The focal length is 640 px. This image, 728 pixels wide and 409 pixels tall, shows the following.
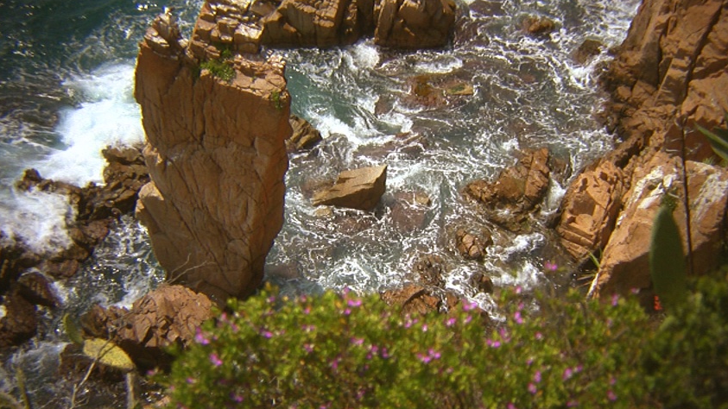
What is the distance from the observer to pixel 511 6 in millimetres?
24842

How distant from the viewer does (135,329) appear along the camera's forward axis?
1414cm

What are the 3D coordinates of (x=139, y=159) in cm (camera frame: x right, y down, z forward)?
(-676, -137, 1934)

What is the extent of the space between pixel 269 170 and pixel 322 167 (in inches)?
240

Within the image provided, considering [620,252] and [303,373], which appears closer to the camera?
[303,373]

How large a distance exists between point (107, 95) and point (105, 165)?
370cm

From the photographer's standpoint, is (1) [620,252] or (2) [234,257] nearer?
(1) [620,252]

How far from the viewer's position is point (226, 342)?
27.7 ft

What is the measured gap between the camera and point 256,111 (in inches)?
497

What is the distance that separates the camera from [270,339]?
27.4 ft

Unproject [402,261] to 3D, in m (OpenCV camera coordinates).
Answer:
(1.04, 1.52, 16.92)

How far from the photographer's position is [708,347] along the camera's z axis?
665 centimetres

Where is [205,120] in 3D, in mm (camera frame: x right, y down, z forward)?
(-3247, -1733, 13159)

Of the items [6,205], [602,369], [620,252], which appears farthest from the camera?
[6,205]

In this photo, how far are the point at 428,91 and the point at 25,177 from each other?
12701mm

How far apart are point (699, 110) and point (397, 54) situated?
436 inches

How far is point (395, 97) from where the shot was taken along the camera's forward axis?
21.6m

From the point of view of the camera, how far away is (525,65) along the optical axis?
22.4 metres

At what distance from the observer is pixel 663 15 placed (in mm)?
17660

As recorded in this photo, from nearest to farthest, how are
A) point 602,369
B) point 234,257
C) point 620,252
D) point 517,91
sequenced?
point 602,369 < point 620,252 < point 234,257 < point 517,91

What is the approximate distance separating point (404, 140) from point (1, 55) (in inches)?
577

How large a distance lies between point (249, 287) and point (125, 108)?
9.22m

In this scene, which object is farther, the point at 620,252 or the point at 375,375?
the point at 620,252
